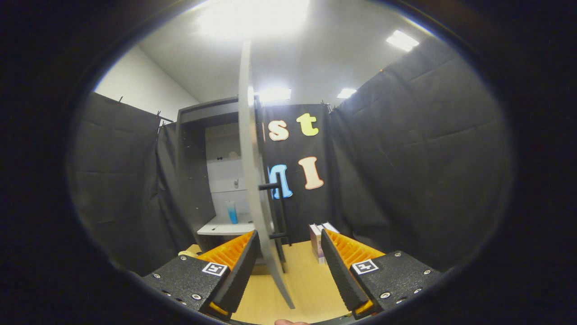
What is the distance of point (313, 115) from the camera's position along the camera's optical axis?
1.397 meters

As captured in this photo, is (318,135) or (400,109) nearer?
(400,109)

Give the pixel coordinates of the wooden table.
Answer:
(302,280)

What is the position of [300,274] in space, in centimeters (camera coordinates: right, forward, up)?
(3.4, 51.1, -56.1)

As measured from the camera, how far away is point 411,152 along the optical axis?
61.1 cm

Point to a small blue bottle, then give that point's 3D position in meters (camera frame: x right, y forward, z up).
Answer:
(232, 212), at (-0.272, 0.598, -0.226)

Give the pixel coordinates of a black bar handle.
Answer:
(279,205)

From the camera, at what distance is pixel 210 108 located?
0.481m

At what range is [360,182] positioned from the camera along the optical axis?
1093mm

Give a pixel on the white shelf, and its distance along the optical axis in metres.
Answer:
(220, 228), 0.539 metres

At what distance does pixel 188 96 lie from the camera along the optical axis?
74.20 inches

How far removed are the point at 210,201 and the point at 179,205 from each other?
51.0 centimetres

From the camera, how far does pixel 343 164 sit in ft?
4.084

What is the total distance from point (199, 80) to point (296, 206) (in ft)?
8.667

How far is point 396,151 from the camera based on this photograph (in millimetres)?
725

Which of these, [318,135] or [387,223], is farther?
[318,135]

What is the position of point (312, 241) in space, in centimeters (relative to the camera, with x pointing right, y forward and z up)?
(10.2, 67.9, -43.7)

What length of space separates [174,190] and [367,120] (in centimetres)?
163.6

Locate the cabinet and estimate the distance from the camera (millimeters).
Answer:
[194, 149], 616 millimeters

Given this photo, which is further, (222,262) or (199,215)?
(199,215)

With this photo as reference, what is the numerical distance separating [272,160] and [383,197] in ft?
2.972

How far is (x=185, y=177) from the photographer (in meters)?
0.513
